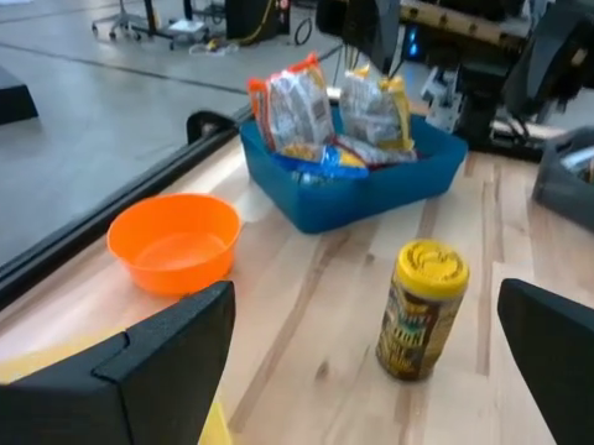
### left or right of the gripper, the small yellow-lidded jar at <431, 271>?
Right.

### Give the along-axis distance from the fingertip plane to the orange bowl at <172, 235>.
29.8 cm.

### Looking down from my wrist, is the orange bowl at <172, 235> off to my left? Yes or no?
Yes.

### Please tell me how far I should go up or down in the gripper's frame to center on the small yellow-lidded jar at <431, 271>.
Down by 6.0 cm.

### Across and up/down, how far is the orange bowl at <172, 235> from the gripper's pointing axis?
Left by 17.9 cm / down by 9.8 cm.

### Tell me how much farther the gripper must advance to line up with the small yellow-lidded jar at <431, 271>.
13.6 cm.

